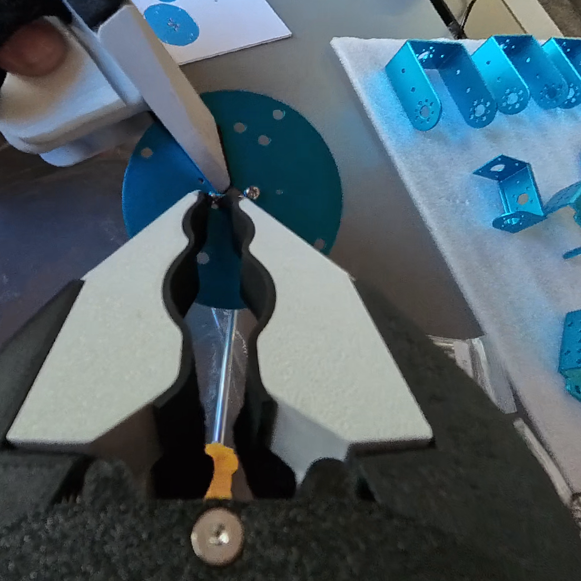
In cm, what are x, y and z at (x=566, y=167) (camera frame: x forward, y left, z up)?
(36.7, -21.4, 10.2)

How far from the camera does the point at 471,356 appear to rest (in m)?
0.256

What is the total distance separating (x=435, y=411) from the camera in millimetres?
75

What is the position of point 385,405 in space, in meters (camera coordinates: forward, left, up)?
(0.074, -0.014, -0.018)

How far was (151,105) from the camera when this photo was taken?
12.3 centimetres

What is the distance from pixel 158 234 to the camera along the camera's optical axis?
0.349 feet

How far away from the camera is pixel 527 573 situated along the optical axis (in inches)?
2.32

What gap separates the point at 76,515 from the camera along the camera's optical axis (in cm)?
5.1

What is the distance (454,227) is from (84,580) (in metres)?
0.280

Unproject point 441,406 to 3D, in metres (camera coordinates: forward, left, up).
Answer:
(0.076, -0.023, -0.018)

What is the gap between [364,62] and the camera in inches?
12.02

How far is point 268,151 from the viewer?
0.151 meters

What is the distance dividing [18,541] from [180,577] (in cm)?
1.9

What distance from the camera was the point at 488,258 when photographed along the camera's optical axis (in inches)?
11.42

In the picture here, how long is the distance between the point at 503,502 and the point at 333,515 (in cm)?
2.4
